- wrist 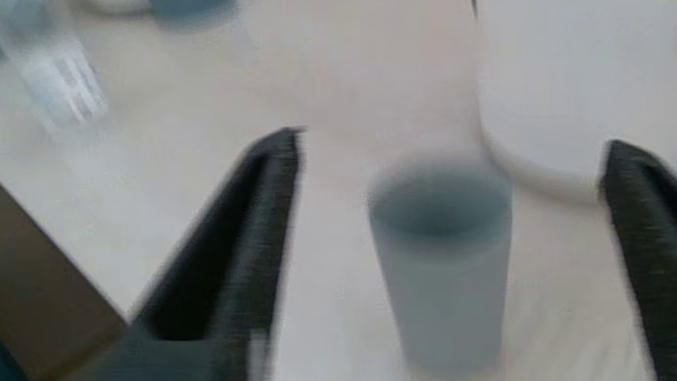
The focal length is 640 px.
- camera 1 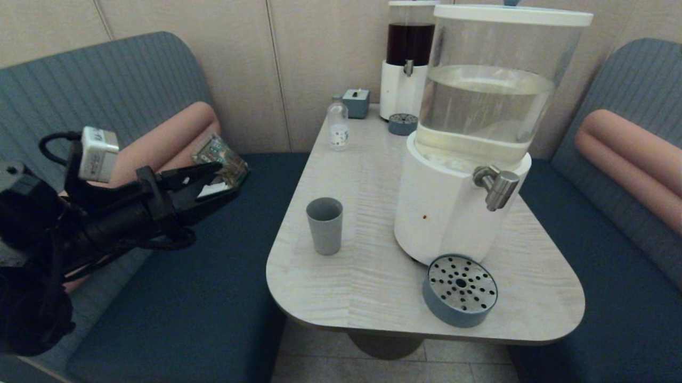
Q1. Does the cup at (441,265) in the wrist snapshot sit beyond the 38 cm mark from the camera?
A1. no

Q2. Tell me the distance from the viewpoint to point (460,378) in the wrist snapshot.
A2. 36.3 cm

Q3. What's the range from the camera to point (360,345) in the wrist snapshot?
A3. 39.6 cm

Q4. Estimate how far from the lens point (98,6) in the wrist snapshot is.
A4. 103.8 cm

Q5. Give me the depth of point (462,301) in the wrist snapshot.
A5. 31.3 cm

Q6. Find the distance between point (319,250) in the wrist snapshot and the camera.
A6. 48.2 cm

